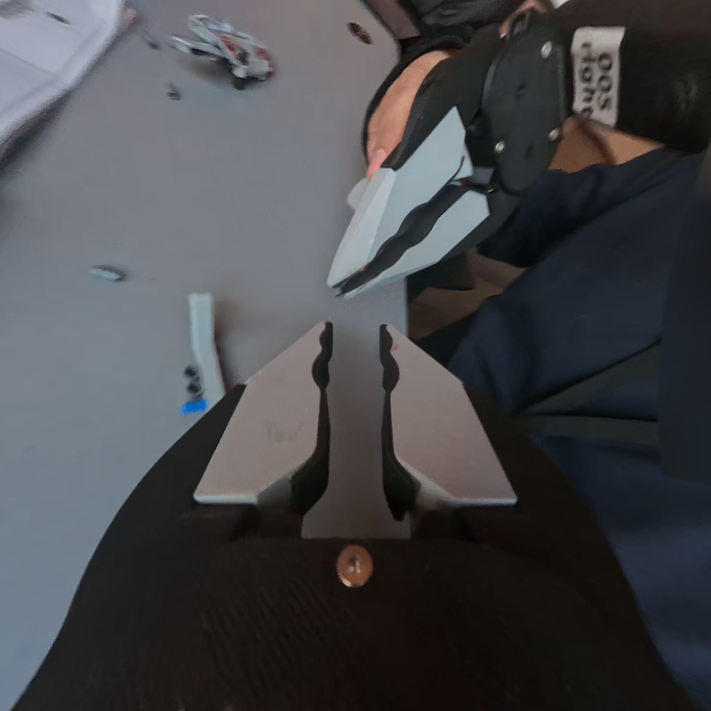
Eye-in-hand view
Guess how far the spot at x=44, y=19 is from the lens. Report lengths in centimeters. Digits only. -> 18.1
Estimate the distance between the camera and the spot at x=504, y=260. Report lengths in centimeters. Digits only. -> 39.6
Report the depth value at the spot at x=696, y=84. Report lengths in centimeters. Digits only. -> 10.5
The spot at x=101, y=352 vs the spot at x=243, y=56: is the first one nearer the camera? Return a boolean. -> true
